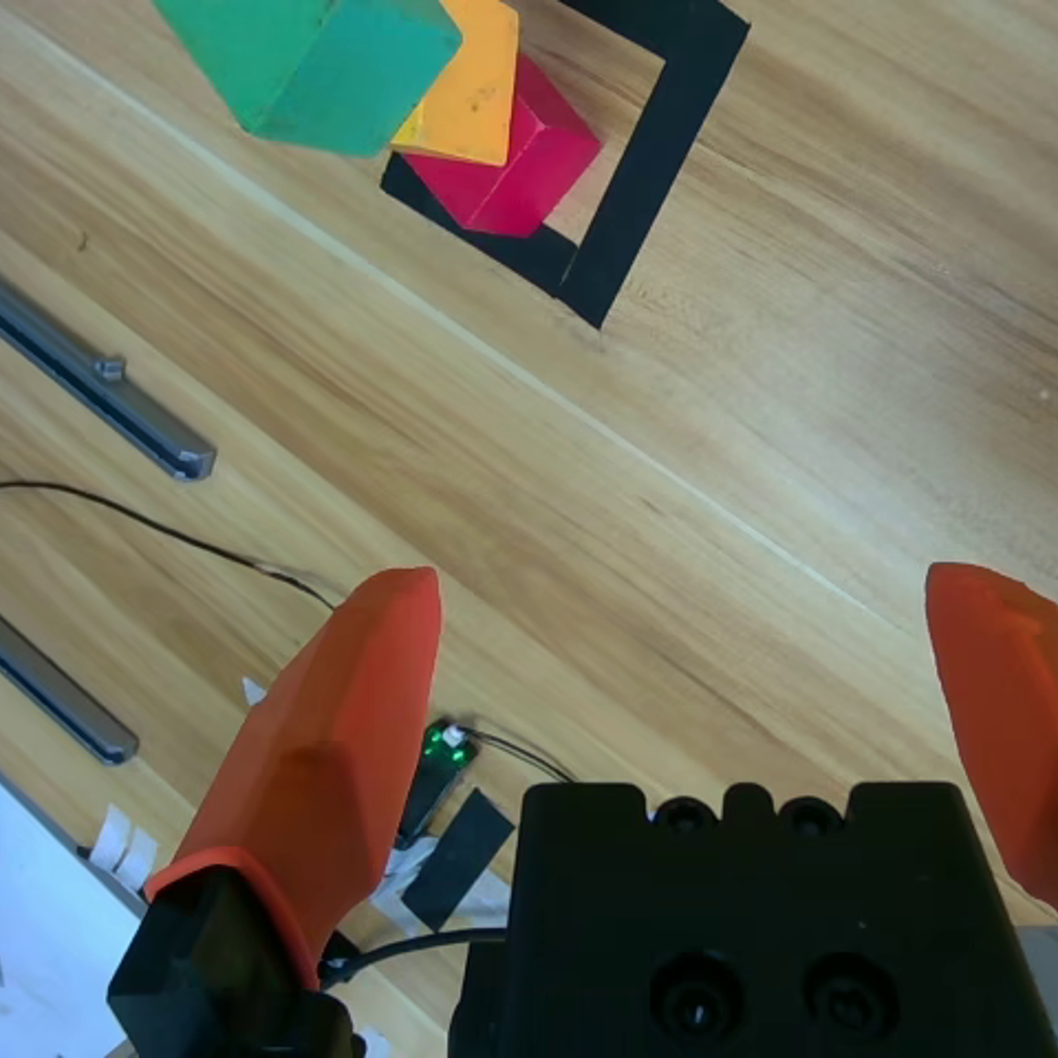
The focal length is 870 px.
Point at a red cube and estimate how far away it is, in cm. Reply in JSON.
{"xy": [501, 199], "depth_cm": 26.0}
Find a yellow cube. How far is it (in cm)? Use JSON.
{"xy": [461, 115], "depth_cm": 22.5}
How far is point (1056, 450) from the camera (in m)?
0.250
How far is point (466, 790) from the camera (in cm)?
37.9
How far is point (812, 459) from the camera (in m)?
0.279
